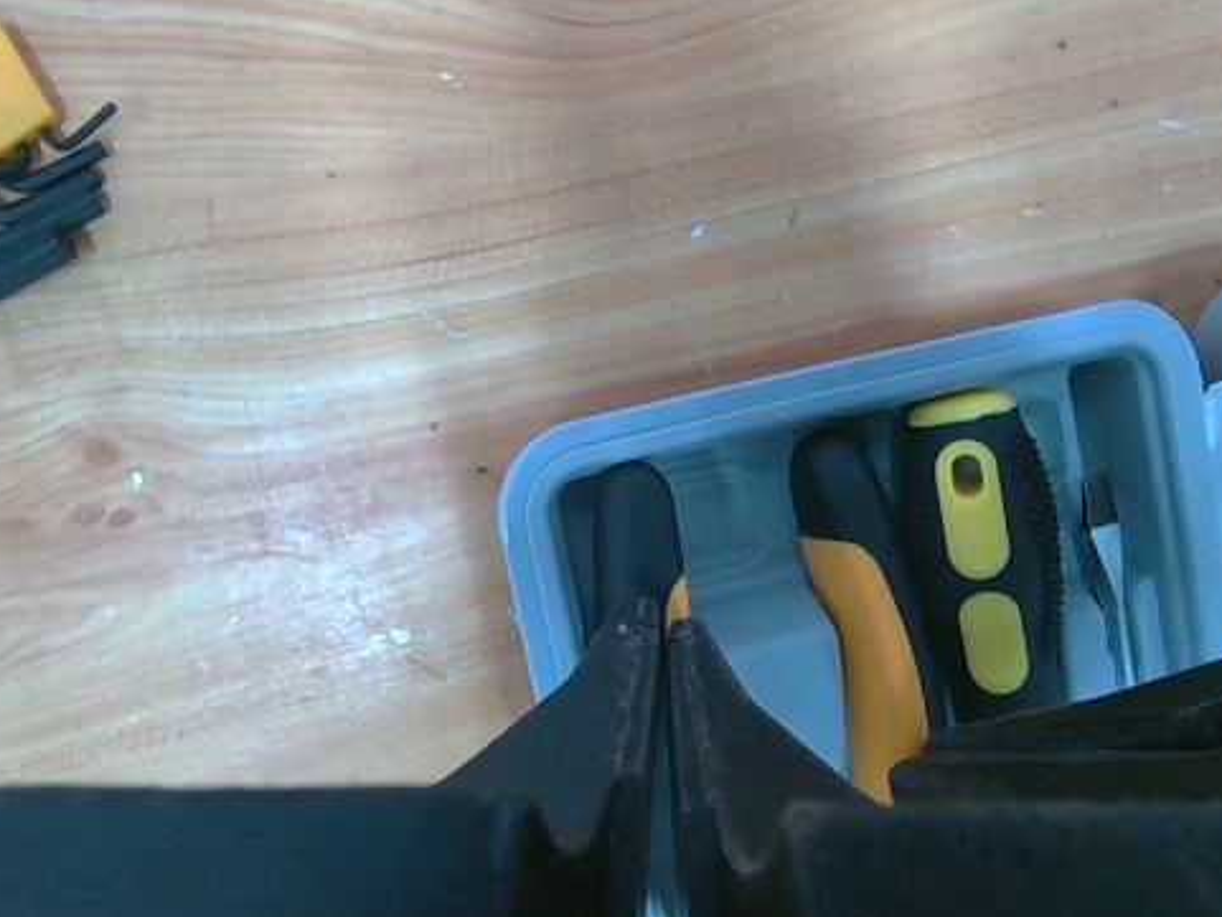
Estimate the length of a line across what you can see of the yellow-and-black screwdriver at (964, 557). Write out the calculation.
Actual span ≈ 2.4 cm
Edge pixels: (912, 568), (1057, 539)
Span in the image = √((1057 - 912)² + (568 - 539)²) = 148 px
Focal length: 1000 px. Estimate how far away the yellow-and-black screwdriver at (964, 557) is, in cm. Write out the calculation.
Depth = focal length × actual span / span in the image = 1000 × 2.4 / 148 = 16.2 cm
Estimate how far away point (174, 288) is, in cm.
16.3
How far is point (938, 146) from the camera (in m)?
0.180
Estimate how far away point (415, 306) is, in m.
0.170
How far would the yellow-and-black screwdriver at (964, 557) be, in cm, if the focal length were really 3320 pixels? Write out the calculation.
Depth = focal length × actual span / span in the image = 3320 × 2.4 / 148 = 53.8 cm
